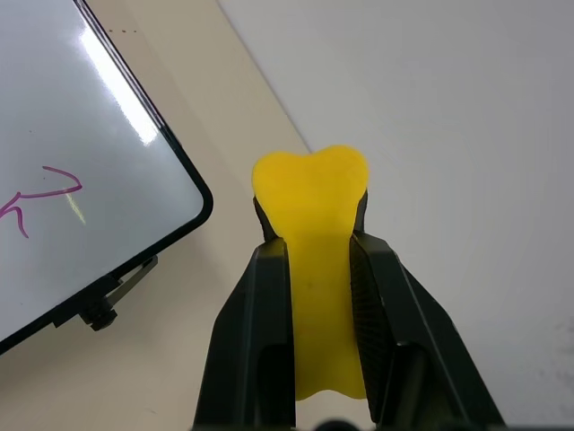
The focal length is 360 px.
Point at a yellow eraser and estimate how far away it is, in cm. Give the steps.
Pixel: (309, 185)
Edges: (309, 154), (316, 390)
Apparent size = √((316 - 309)² + (390 - 154)²) = 236 px
Real size ≈ 6.4 cm
Depth = focal length × real size / apparent size = 360 × 6.4 / 236 = 9.8 cm
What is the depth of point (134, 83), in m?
0.180
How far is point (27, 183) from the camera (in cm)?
17.1
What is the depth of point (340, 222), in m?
0.096
